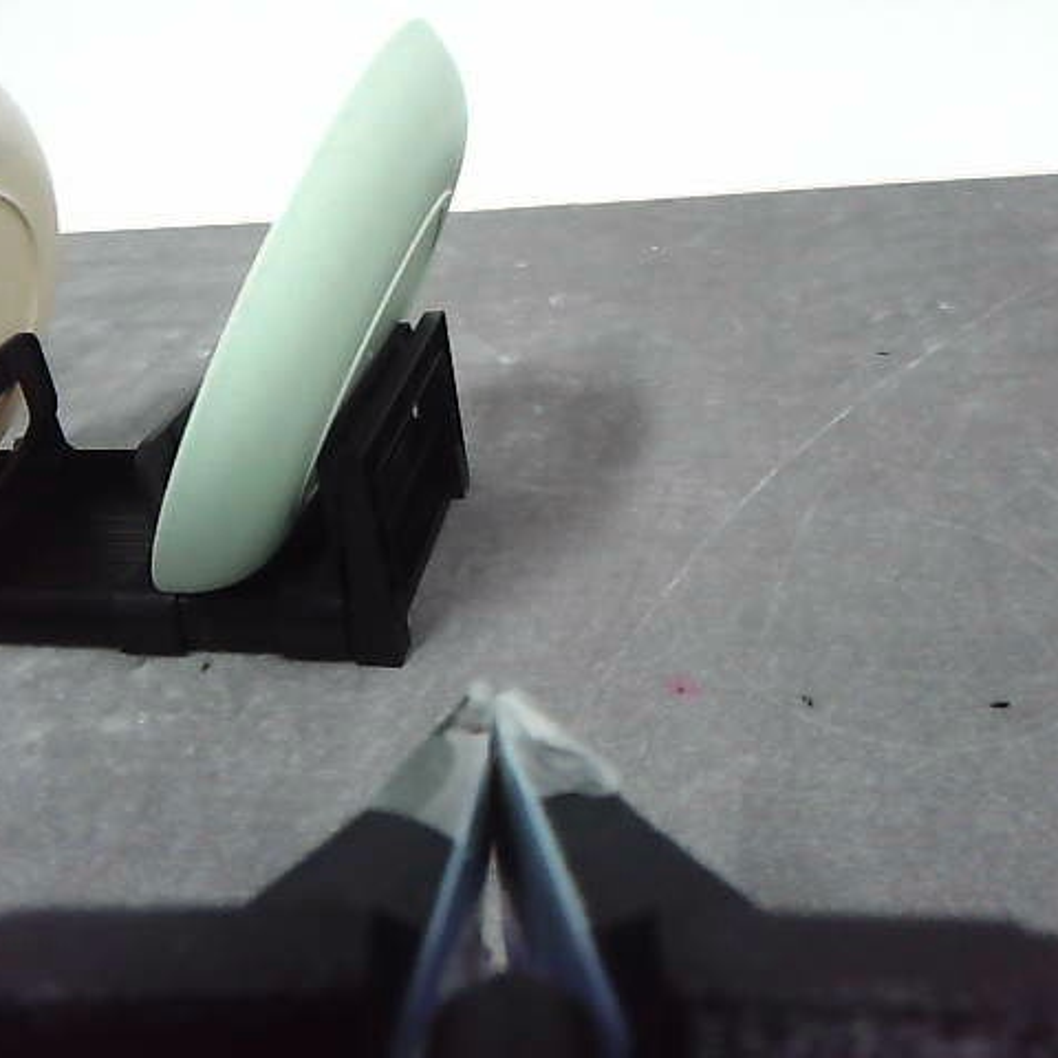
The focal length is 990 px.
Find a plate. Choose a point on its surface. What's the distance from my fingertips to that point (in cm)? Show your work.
Where the fingertips would meet: at (495, 717), depth ≈ 13.4 cm
Plate: at (338, 270), depth ≈ 24.8 cm
Ahead = object depth − fingertip depth = 24.8 − 13.4 = 11.4 cm
Right of the fingertips ≈ -3.9 cm
Down from the fingertips ≈ -9.0 cm
Straight-line distance = √(ahead² + right² + down²) = √(11.4² + (-3.9)² + (-9.0)²) = 15.0 cm
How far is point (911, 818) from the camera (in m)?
0.259
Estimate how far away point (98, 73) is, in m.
0.748
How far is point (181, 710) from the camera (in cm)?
32.4
